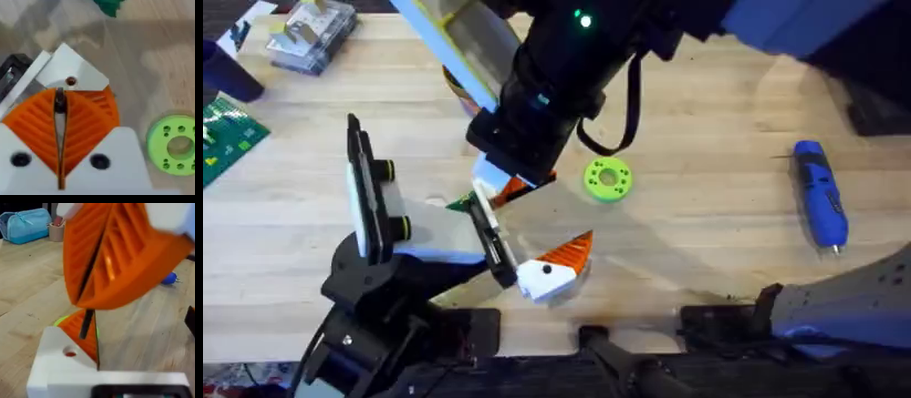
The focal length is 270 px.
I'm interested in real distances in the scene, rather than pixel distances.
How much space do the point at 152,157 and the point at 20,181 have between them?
333mm

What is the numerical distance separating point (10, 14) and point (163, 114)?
272 mm

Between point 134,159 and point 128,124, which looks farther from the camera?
point 128,124

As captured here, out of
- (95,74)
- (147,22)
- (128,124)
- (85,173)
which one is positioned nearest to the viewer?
(85,173)

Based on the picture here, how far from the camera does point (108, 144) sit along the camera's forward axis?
0.415ft

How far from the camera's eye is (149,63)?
39.9 centimetres

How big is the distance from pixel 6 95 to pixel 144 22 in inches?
9.53

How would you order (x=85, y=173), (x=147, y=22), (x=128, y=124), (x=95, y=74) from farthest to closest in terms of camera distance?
(x=128, y=124), (x=147, y=22), (x=95, y=74), (x=85, y=173)

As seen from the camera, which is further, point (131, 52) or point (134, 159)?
point (131, 52)

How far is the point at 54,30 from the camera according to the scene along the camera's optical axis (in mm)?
392

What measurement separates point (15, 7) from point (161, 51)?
22.1 centimetres

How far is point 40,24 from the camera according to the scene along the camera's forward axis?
39.0 centimetres

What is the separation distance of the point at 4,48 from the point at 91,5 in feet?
0.483

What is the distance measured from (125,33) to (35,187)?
1.051 feet

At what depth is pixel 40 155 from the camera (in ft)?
0.393

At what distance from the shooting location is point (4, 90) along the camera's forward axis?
217mm

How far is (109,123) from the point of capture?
0.144m

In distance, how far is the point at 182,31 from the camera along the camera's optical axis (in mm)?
387

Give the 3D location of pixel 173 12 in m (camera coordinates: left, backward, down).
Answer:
(-0.101, -0.382, -0.114)

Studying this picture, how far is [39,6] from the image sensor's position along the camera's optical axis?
15.13 inches

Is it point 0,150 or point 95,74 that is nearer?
point 0,150

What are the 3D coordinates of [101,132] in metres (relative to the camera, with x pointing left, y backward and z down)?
(-0.002, -0.138, 0.018)

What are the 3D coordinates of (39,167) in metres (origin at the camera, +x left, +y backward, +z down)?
(0.024, -0.111, 0.029)
